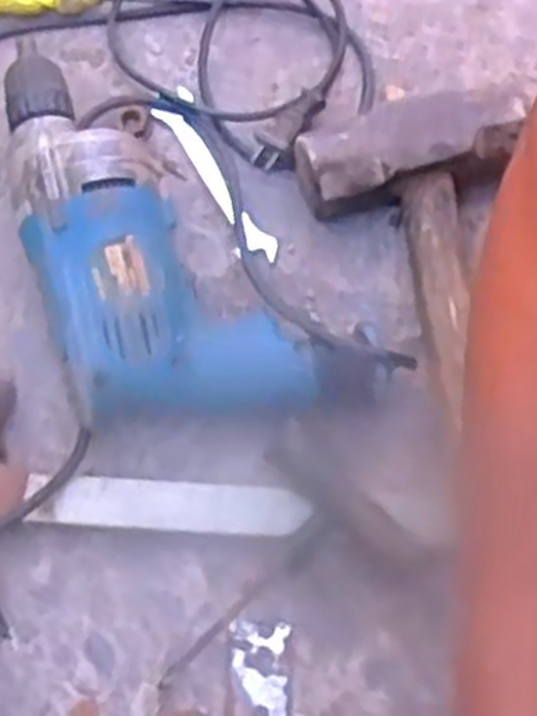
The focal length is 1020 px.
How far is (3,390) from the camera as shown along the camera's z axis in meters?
0.592

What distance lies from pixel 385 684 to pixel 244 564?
9.5 cm

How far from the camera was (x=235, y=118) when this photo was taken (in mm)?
643

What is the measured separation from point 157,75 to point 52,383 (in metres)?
0.223

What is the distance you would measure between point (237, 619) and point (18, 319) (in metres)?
0.218

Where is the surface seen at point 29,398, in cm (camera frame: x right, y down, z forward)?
(-13.9, 2.3, 60.2)

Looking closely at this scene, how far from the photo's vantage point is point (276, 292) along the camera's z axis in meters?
0.629

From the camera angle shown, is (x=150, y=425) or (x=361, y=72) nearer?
(x=150, y=425)

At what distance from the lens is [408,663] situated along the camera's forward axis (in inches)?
22.13

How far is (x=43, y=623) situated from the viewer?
1.863 feet

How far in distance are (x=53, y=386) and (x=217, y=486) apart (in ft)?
0.380

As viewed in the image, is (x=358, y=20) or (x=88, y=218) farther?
(x=358, y=20)

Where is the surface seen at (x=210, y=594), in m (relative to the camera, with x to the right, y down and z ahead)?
(-0.031, 0.125, 0.571)

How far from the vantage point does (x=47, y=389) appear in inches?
23.76

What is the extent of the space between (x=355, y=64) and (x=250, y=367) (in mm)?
241

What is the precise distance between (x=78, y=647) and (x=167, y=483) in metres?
0.095

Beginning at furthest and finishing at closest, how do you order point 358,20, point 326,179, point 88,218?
point 358,20
point 326,179
point 88,218

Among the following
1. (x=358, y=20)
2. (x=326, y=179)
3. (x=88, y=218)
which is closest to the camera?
(x=88, y=218)

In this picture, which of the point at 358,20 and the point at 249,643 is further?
the point at 358,20

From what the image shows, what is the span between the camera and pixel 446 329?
575 millimetres

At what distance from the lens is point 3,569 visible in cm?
57.8

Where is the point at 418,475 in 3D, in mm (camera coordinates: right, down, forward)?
(83, 63, 575)

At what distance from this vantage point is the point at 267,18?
0.680m
